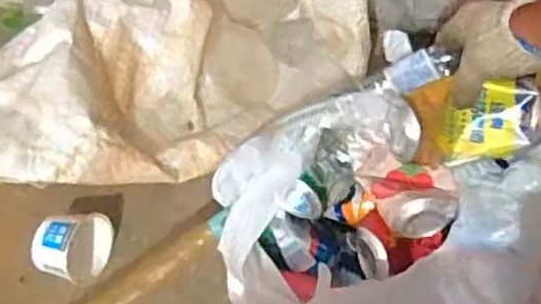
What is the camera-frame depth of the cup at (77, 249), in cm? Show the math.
Edges: (29, 249), (112, 249)
True size parallel to the image plane ≈ 9.4 cm
Apparent size = 112 - 29 = 83 px
Focal length ≈ 700 px
Distance = focal length · true size / apparent size = 700 · 9.4 / 83 = 79.3 cm
